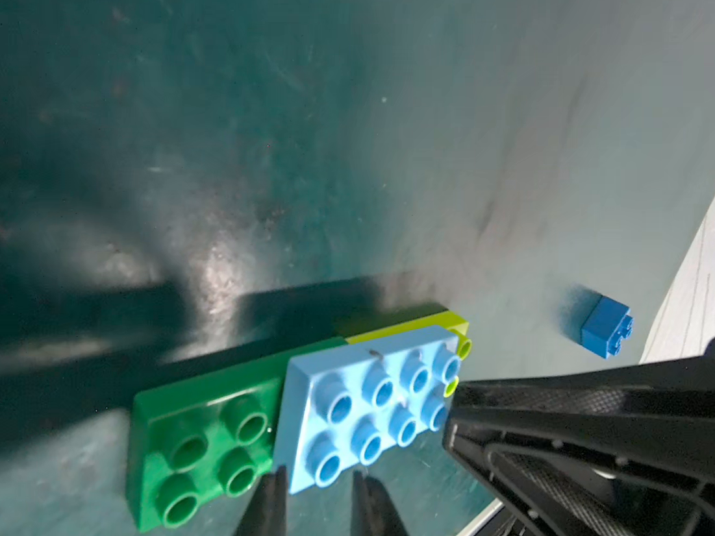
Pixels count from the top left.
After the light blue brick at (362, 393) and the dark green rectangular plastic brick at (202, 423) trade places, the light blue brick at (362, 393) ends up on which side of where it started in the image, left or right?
left
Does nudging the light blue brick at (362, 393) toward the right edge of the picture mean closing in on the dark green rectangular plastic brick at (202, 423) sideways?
no
